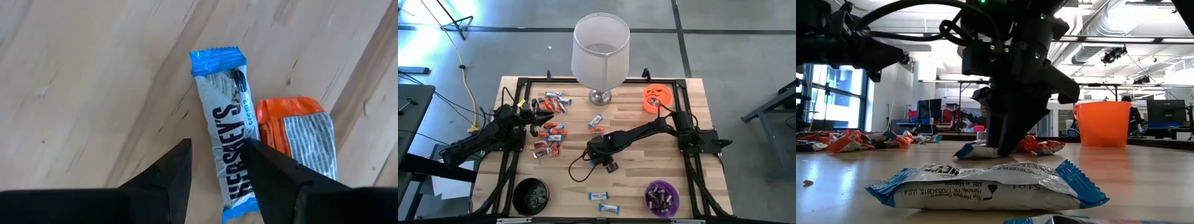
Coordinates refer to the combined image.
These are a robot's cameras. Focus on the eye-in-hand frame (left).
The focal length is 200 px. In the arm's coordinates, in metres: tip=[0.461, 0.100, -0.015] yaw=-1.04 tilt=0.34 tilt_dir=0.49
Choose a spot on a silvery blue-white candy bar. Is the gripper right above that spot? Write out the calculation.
Silvery blue-white candy bar: pixel (227, 133)
Going straight down, the gripper lands at: (222, 146)
Gap right in the picture ≈ 0.001 m
Gap up in the picture ≈ 0.008 m
Picture right, in the arm's axes = (cos(yaw), sin(yaw)) = (cos(-1.04), sin(-1.04)) = (0.506, -0.862)
Picture up, in the arm's axes = (-sin(yaw), cos(yaw)) = (0.862, 0.506)
Move = gap right · picture right + gap up · picture up = 0.001 · (0.506, -0.862) + 0.008 · (0.862, 0.506) = (0.007, 0.003) m
Target = tip + move = (0.461, 0.100) + (0.007, 0.003) = (0.468, 0.103) m
Distance to move = √(0.007² + 0.003²) = 0.008 m
Lined up (within 0.02 m)? 0.008 < 0.02, so yes
